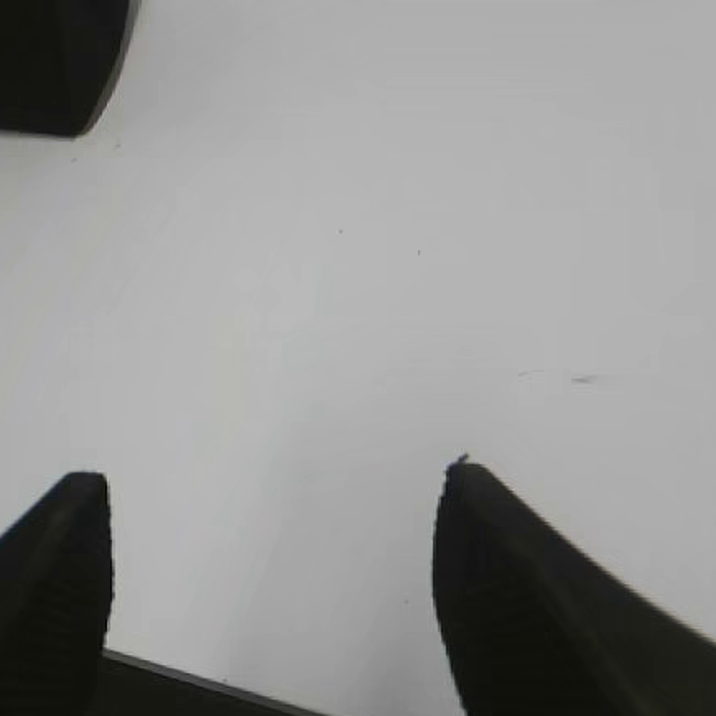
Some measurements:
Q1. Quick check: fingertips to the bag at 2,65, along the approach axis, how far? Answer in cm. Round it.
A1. About 22cm.

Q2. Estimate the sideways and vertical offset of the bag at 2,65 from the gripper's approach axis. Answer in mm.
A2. You'd move 95mm left and 50mm up.

